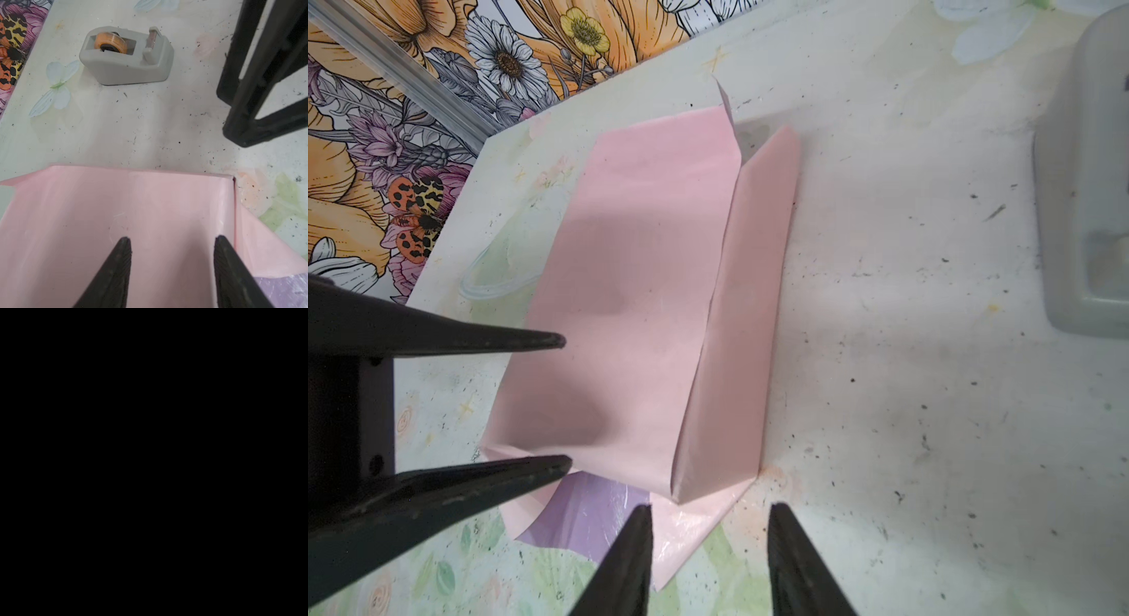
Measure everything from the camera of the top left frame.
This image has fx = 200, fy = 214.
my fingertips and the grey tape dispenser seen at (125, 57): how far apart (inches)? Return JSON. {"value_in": 8.8}
